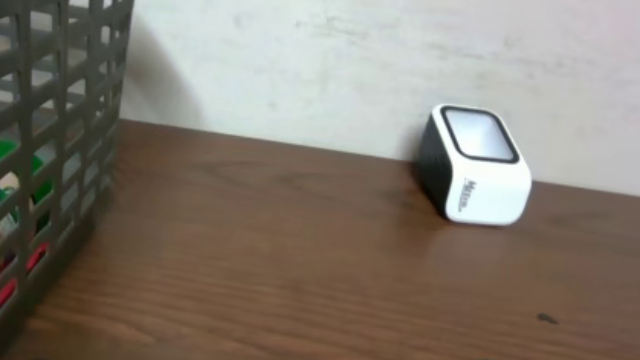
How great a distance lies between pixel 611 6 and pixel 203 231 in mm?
497

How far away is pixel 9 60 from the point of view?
19.7 centimetres

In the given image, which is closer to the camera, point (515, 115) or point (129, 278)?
point (129, 278)

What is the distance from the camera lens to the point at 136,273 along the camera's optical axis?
1.138ft

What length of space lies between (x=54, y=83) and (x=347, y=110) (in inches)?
16.09

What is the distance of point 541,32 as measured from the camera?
0.590 meters

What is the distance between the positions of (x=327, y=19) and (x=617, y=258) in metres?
0.388

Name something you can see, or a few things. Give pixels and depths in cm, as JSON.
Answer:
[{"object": "scanner", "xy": [478, 163], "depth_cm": 51.3}]

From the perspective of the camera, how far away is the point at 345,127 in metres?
0.626

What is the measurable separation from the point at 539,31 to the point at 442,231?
26.0cm

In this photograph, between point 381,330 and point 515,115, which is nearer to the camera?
point 381,330

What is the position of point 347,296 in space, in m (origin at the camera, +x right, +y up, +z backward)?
(0.020, -0.090, -0.380)

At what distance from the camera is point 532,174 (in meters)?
0.680

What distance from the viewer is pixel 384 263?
1.415 feet

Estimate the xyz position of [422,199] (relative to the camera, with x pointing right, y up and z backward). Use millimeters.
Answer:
(108, -22, -555)

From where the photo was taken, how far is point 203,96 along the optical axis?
59.3 centimetres

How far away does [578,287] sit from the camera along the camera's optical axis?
46.7 centimetres

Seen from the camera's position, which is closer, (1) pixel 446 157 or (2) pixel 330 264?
(2) pixel 330 264
